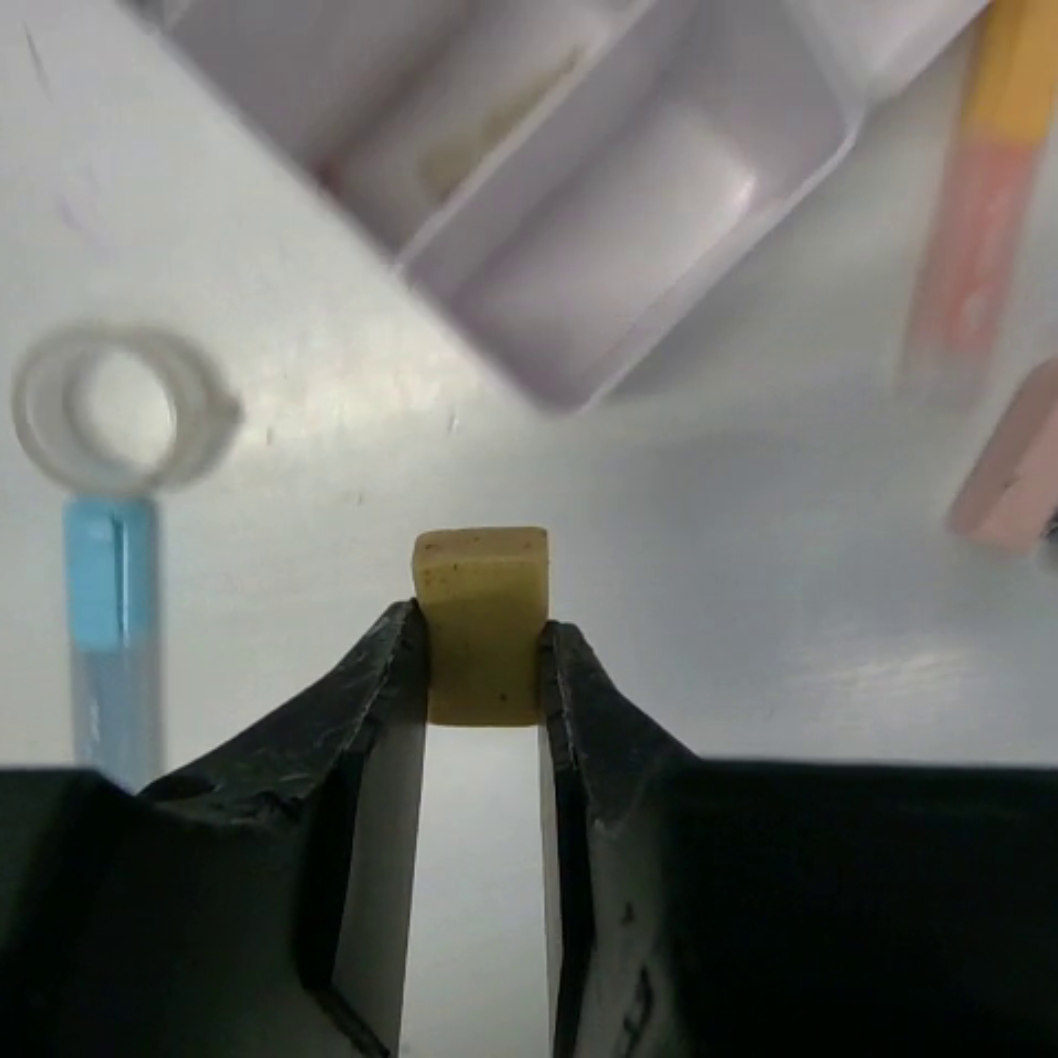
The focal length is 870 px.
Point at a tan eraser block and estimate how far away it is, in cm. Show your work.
Pixel: (481, 578)
Edges: (480, 527), (480, 726)
Size in pixels = 726 − 527 = 199 px
Actual size ≈ 3.4 cm
Depth = focal length × actual size ÷ size in pixels = 870 × 3.4 ÷ 199 = 14.9 cm
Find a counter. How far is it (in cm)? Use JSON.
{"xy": [807, 706], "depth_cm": 27.7}
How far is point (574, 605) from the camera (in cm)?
27.1
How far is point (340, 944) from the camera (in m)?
0.079
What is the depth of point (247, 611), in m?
0.273
